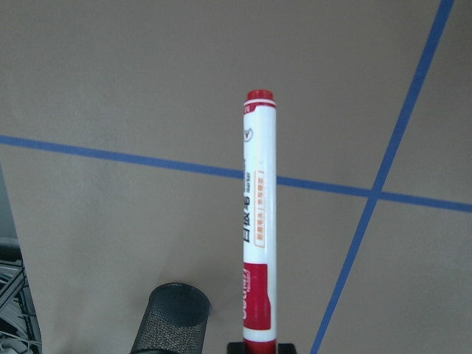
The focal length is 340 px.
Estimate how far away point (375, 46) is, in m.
0.288
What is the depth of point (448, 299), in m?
0.419
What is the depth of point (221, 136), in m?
0.338
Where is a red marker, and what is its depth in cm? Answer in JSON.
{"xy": [259, 284], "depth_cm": 13.3}
